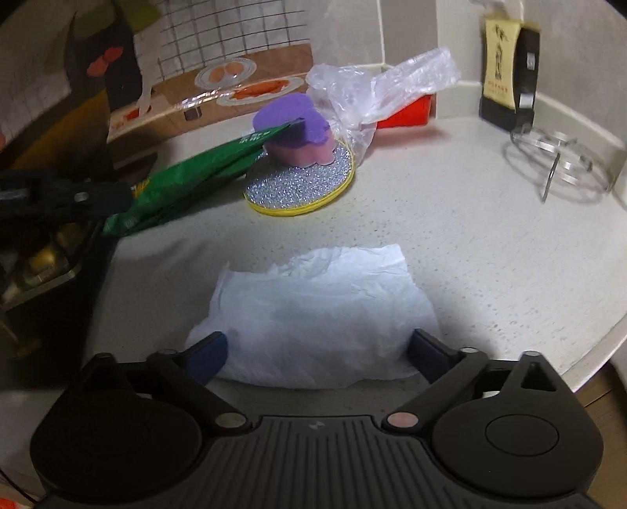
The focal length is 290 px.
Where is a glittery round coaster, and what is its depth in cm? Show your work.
Position in the image: (277, 190)
Edge pixels: (244, 192), (353, 171)
Apparent size = sqrt((353 - 244)**2 + (192 - 171)**2) = 111 px
True size ~ 10.8 cm
Distance from the camera = focal length * true size / apparent size = 290 * 10.8 / 111 = 28.2 cm
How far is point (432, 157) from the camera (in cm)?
30.8
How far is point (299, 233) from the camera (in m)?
0.25
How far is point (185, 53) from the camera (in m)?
0.38
